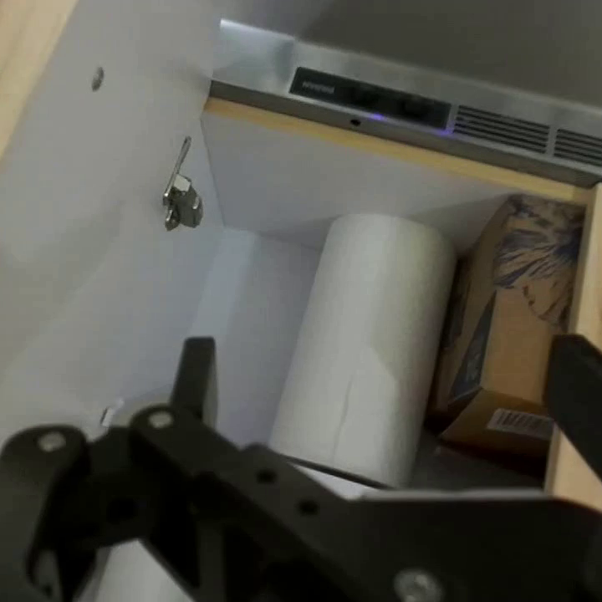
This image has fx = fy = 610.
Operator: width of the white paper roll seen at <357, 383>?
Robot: 15.2 centimetres
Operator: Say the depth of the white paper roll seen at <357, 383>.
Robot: 65.1 centimetres
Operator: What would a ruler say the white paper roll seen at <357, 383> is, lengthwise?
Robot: 27.8 centimetres
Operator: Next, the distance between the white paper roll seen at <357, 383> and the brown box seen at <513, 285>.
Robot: 19.0 centimetres
